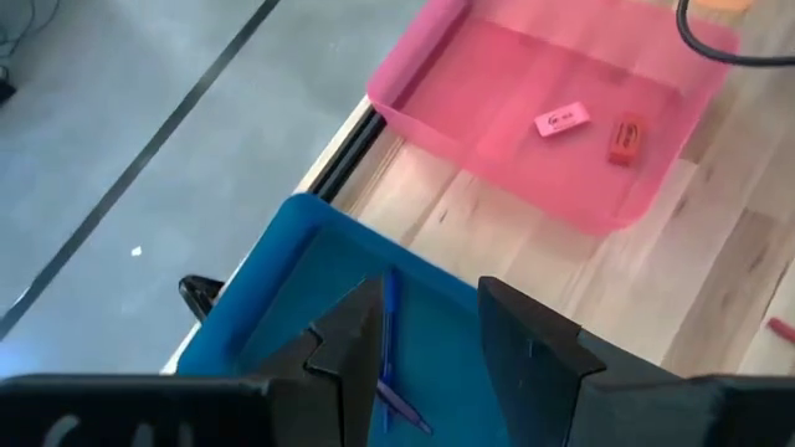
(1) In the gripper's own frame, what is the left/right and up/down move toward the pink eraser at (567, 117)?
Solution: 149 mm to the right, 23 mm up.
(2) For a straight-on approach to the red eraser at (630, 128), what lateral and vertical repositioning does the gripper need first?
Solution: 201 mm to the right, 15 mm up.
(3) how far ahead of the gripper tips is the red eraser at (630, 128) along its axis
Solution: Approx. 281 mm.
(4) What is the forward (approach-axis) distance from the jaw tips to the pink eraser at (567, 117)?
Solution: Approx. 301 mm.
